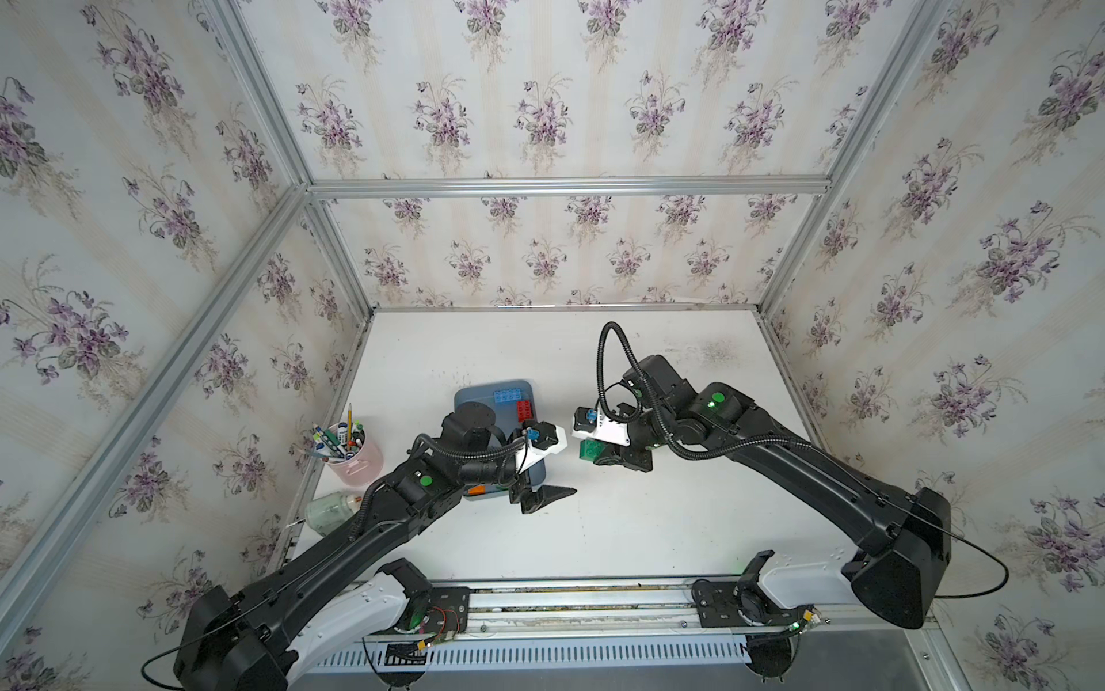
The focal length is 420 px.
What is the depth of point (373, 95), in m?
0.844
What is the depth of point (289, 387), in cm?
93.3
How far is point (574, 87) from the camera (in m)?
0.851
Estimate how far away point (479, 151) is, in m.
0.946
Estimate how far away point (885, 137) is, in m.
0.862
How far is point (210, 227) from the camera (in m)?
0.720
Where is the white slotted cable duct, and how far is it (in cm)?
(392, 655), 72.8 cm
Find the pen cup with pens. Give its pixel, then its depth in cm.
(350, 454), 82.1 cm
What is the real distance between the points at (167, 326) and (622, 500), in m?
0.849
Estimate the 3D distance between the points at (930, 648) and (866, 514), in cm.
55.9
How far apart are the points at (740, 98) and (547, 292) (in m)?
0.657
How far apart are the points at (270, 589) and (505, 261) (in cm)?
89.3
